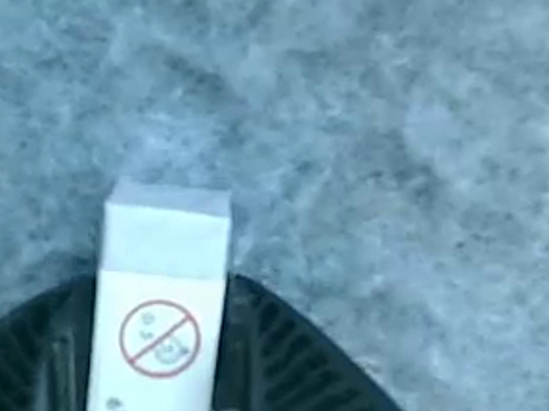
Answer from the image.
The estimated depth of the spot at pixel column 437, row 257 from the camera is 123 mm.
From the viewpoint of this photo, the white stick located at column 163, row 289 is 104 mm away.
The camera's distance to the spot at pixel column 245, row 360 comes out to 107 mm.
The spot at pixel column 477, row 121 sits 119 mm from the camera.
